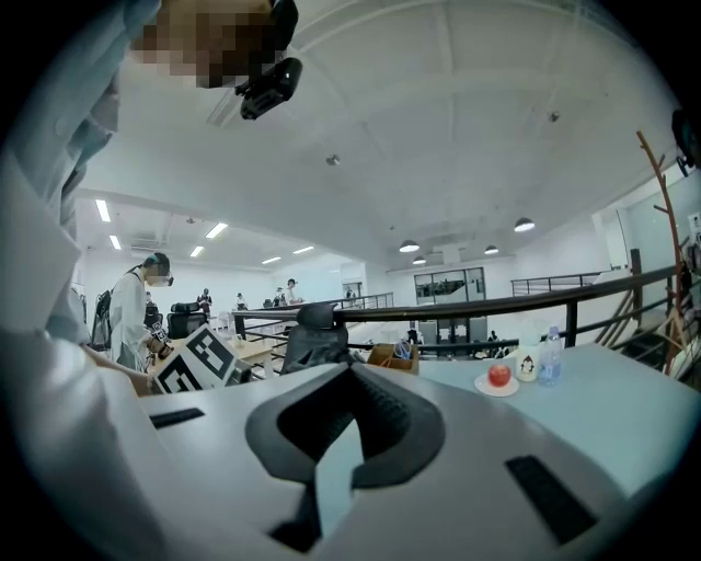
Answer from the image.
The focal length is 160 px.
In this image, the depth of the spot at (484, 208) is roughly 3.9 metres.
Looking through the camera, the spot at (493, 214) is about 4.1 metres away.
Depth-wise, of the spot at (249, 261) and the spot at (493, 175), the nearer is the spot at (493, 175).
